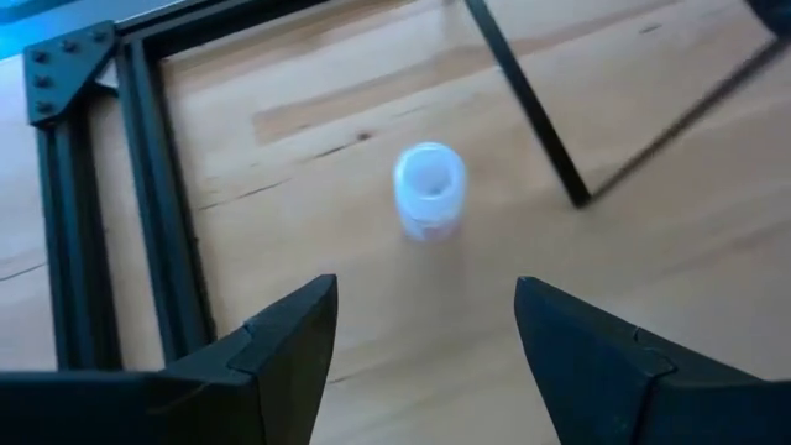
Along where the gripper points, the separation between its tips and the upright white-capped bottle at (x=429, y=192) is 0.097m.
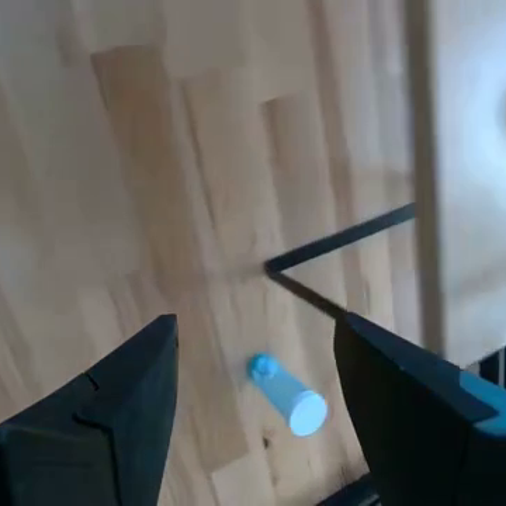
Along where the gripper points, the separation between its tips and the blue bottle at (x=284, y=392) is 0.136m.
